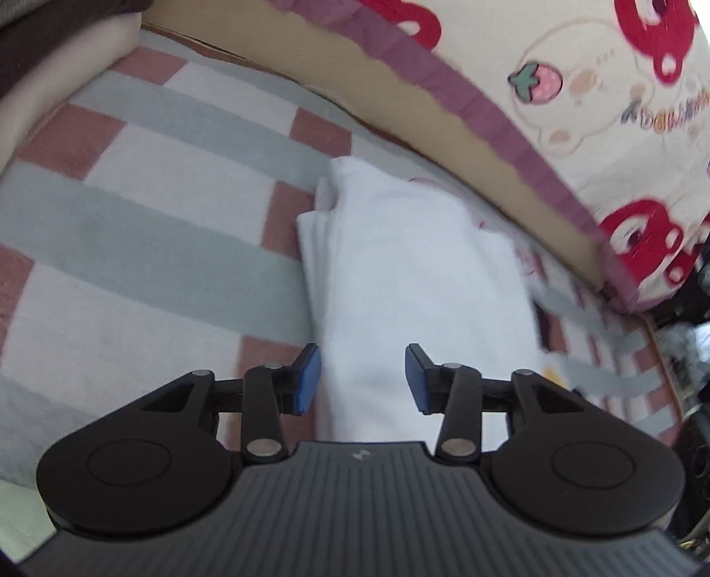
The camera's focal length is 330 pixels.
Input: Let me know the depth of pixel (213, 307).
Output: Maybe 0.178 m.
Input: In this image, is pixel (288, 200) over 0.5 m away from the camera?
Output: No
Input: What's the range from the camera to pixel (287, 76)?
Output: It's about 0.341 m away.
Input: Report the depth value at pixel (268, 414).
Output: Approximately 0.073 m.
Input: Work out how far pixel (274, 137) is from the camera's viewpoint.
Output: Roughly 0.279 m.
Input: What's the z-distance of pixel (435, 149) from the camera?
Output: Maybe 0.424 m.
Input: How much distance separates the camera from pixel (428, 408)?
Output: 0.105 m or so.
